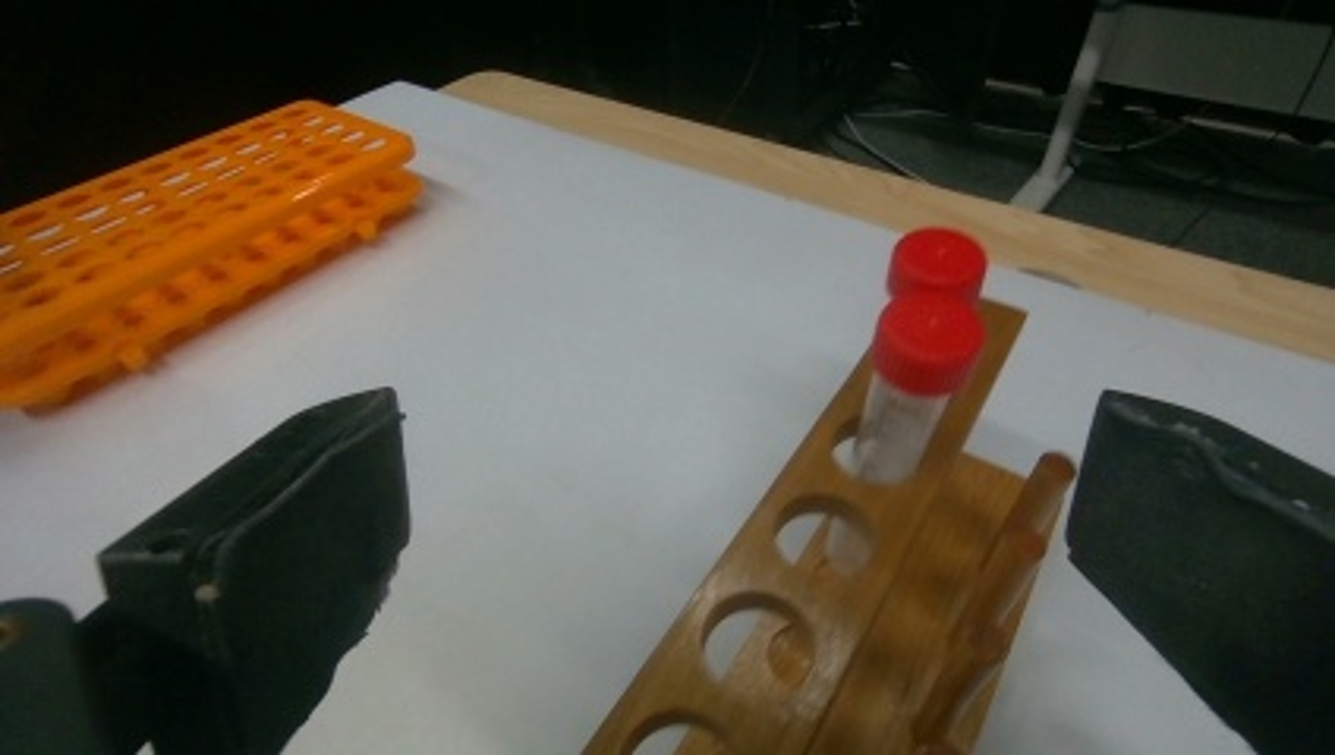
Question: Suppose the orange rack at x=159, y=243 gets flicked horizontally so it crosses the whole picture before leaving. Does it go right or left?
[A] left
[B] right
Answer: B

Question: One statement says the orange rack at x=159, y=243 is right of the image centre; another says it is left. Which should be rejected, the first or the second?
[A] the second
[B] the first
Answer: B

